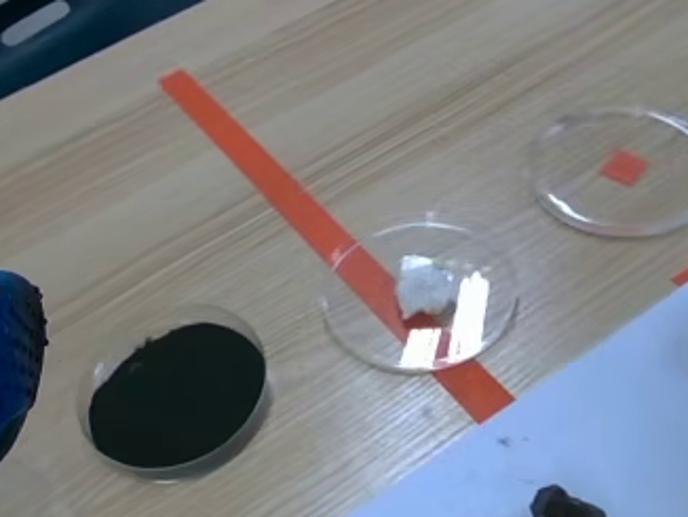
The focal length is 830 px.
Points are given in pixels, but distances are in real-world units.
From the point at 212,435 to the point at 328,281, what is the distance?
0.331 feet

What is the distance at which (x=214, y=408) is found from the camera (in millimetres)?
368

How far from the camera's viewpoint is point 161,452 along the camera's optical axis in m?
0.357

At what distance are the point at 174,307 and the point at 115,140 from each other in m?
0.151

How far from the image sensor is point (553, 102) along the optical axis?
1.590 feet

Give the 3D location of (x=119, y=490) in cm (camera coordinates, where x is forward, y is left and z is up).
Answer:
(35.0, 9.8, -10.1)

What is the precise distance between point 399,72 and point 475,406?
244 mm

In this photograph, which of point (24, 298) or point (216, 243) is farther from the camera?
point (216, 243)

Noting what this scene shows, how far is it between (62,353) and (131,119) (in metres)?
0.183

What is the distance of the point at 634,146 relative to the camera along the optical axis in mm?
452

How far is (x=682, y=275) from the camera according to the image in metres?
0.391

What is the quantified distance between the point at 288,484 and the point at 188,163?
0.223 m

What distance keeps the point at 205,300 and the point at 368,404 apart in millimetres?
106

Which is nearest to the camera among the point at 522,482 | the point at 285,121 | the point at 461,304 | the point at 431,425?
the point at 522,482

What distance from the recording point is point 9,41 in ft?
4.077

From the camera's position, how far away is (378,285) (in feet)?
1.344

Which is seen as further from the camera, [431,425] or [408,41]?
[408,41]

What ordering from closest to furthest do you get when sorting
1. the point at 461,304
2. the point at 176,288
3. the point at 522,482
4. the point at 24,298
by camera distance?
the point at 24,298 → the point at 522,482 → the point at 461,304 → the point at 176,288

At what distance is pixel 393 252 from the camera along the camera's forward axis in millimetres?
424

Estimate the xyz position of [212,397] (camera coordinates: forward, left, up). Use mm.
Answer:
(372, 60, -63)

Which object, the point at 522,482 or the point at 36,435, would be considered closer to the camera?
the point at 522,482

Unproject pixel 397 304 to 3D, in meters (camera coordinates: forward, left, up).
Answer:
(0.401, -0.025, -0.023)

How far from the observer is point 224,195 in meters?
0.470
